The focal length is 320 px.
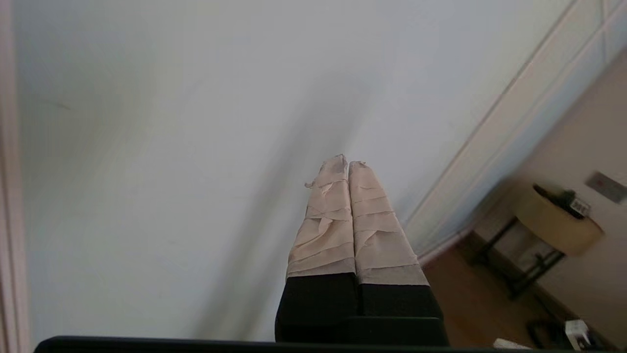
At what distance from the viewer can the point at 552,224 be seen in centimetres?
180.3

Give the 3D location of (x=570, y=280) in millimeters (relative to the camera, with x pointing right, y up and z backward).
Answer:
(1636, -634, -2038)

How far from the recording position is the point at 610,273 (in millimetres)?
1903

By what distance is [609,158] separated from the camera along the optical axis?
185.8cm

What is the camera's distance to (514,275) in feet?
7.170

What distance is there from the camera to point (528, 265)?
7.057 feet

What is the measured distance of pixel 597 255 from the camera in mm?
1934

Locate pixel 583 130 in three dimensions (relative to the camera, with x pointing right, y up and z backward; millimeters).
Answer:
(1620, 314, -1924)

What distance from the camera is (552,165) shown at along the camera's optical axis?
80.38 inches

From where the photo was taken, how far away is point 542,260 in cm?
208.5

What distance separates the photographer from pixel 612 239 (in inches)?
74.08
